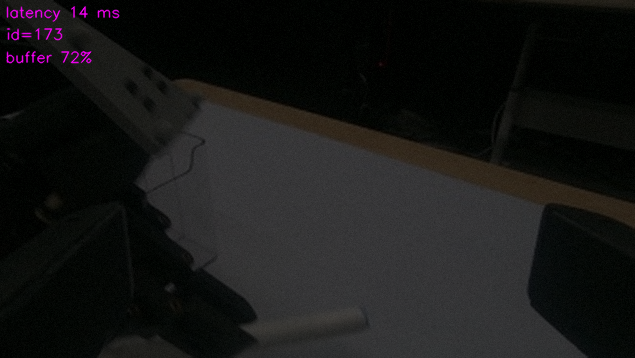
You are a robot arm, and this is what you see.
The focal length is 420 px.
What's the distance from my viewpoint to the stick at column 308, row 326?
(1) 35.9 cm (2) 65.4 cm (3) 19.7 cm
(3) 19.7 cm

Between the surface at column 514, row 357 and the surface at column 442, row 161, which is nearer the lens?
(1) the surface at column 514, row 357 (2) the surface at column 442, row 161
(1) the surface at column 514, row 357

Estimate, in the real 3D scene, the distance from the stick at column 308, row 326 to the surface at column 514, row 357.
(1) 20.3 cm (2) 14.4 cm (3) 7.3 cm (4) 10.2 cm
(2) 14.4 cm

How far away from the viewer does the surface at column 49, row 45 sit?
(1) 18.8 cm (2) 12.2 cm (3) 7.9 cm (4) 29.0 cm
(2) 12.2 cm

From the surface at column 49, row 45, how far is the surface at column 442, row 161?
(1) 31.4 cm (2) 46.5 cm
(2) 46.5 cm

